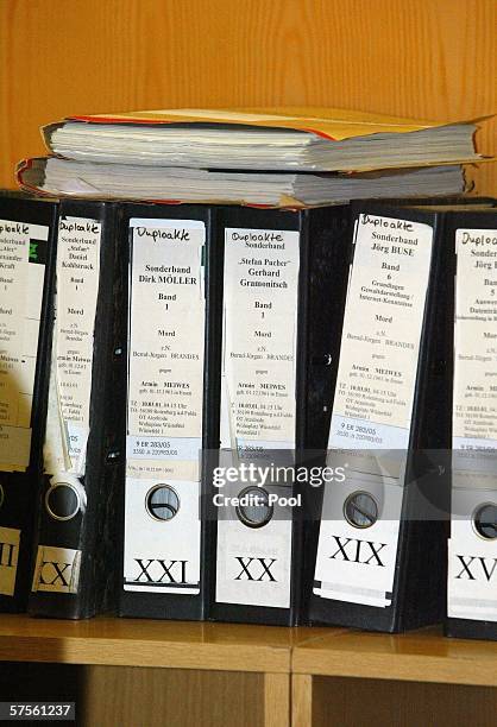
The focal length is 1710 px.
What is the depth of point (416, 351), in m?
1.252
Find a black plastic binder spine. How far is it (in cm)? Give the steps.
Location: (390, 430)
Endpoints: (376, 630), (404, 209)
Apparent size = √((404 − 376)² + (630 − 209)²) = 422 px
Real size ≈ 31.2 cm
Depth = focal length × real size / apparent size = 1710 × 31.2 / 422 = 126.4 cm
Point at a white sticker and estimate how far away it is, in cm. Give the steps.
Location: (375, 403)
Endpoints: (353, 599), (392, 217)
Apparent size = √((392 − 353)² + (599 − 217)²) = 384 px
Real size ≈ 28.3 cm
Depth = focal length × real size / apparent size = 1710 × 28.3 / 384 = 126.0 cm
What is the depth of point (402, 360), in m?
1.255
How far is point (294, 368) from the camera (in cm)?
128.4
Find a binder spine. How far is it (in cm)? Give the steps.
Location: (417, 471)
Endpoints: (378, 627), (428, 214)
Apparent size = √((428 − 378)² + (627 − 214)²) = 416 px
Real size ≈ 30.8 cm
Depth = focal length × real size / apparent size = 1710 × 30.8 / 416 = 126.6 cm
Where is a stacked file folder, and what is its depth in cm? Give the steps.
Location: (250, 158)
Endpoints: (21, 162), (478, 158)
Apparent size = √((478 − 21)² + (162 − 158)²) = 457 px
Real size ≈ 34.5 cm
Depth = focal length × real size / apparent size = 1710 × 34.5 / 457 = 129.1 cm
